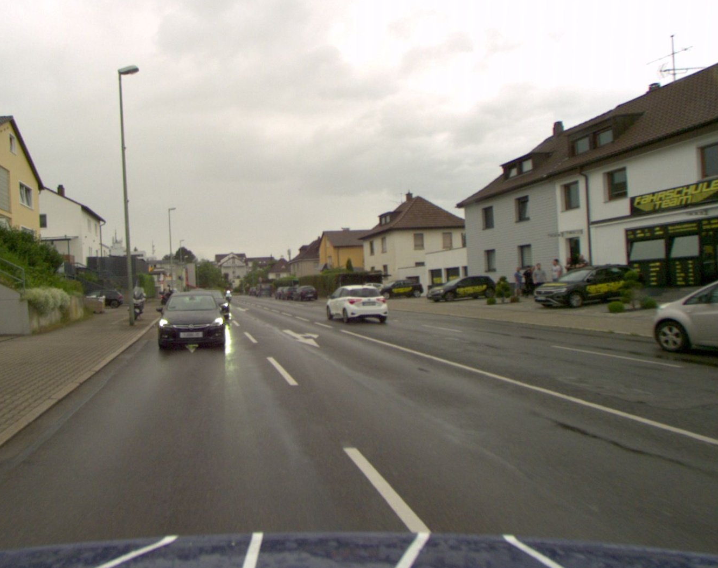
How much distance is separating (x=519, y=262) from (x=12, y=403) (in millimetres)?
29711

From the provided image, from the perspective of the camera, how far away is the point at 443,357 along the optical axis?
10.9 meters

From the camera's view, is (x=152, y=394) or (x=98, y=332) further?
(x=98, y=332)

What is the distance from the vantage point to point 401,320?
2043 centimetres

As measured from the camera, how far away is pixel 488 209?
35.3 m

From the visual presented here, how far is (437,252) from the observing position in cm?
4233

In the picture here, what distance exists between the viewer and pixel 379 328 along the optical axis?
17369 mm

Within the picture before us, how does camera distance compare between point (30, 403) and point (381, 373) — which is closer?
point (30, 403)

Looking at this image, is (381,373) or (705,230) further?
(705,230)

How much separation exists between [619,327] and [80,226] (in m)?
42.5

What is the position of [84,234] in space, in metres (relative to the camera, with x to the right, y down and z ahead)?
(-25.78, -4.69, 41.76)

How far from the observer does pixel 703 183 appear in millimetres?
21640

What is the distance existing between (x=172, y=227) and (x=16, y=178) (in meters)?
24.9

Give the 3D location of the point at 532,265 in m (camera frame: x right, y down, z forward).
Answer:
(8.97, -0.98, 29.38)

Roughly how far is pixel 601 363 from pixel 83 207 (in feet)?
146

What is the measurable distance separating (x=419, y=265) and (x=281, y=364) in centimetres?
3673

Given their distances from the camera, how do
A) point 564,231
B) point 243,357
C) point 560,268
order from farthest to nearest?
point 564,231
point 560,268
point 243,357

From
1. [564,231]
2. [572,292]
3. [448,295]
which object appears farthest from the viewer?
[448,295]

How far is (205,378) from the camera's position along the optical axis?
8.62m

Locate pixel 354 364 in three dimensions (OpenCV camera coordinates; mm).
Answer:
(-181, 1595, 9822)

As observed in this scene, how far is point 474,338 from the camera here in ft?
47.2

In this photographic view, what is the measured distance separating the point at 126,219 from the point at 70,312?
5565 millimetres

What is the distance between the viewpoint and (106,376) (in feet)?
27.8
